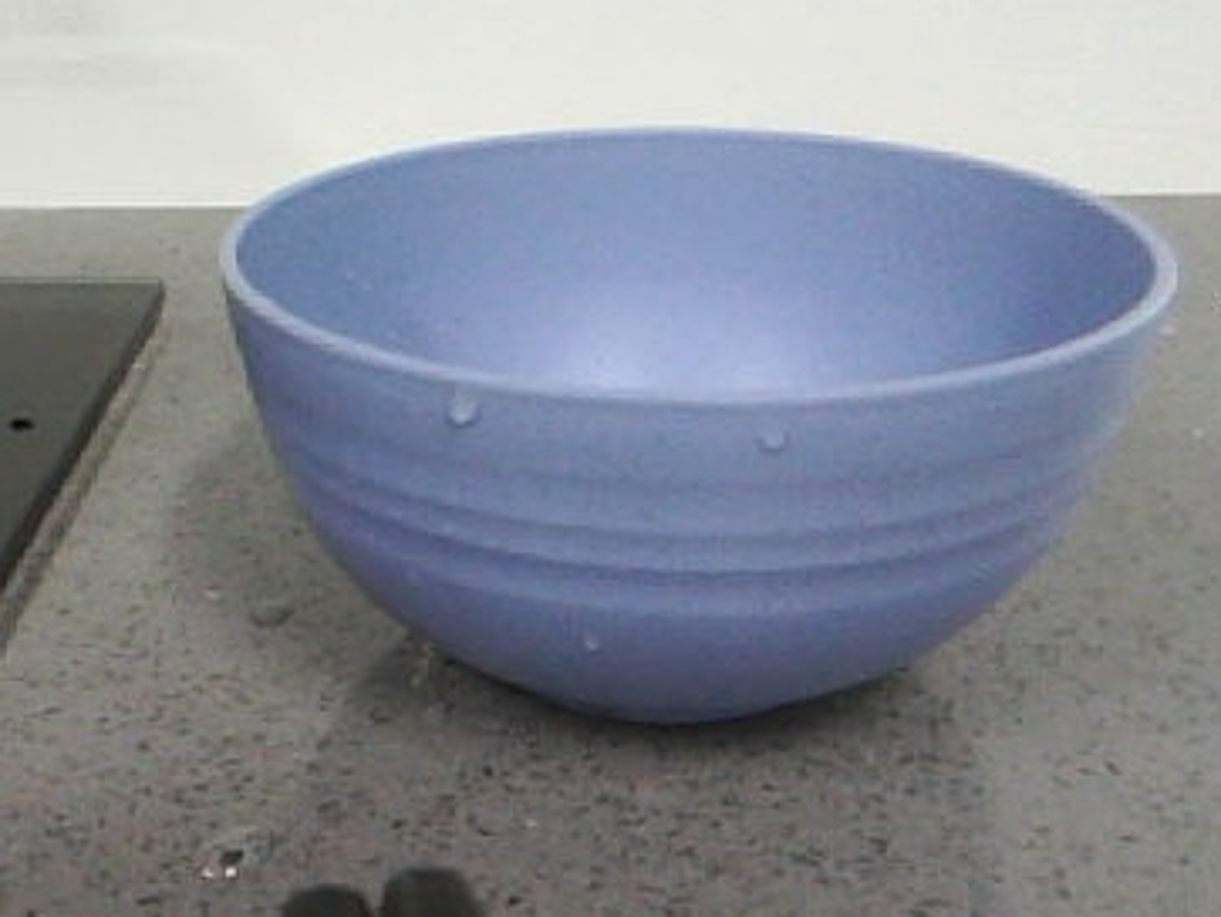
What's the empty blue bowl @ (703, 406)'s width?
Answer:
Around 0.120 m.
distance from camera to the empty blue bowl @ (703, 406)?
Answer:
Around 0.197 m.
